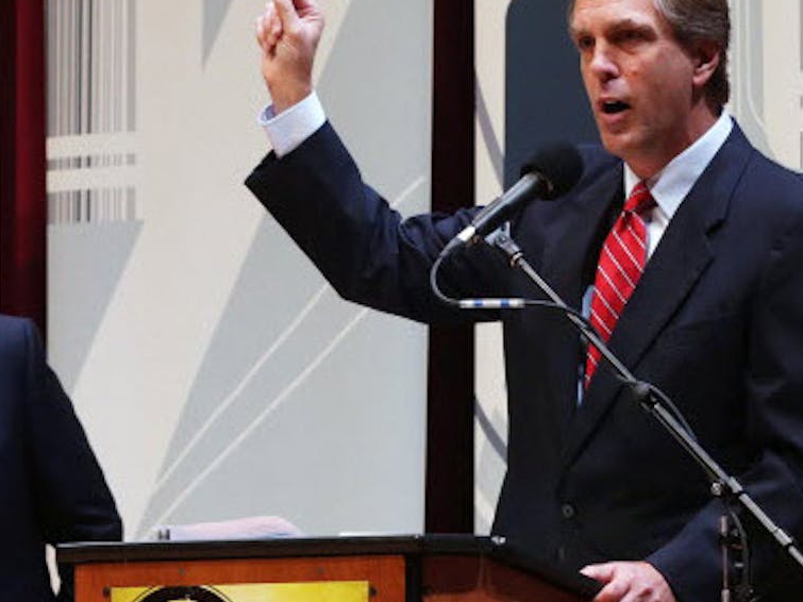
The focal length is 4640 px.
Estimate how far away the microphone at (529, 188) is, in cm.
626.3
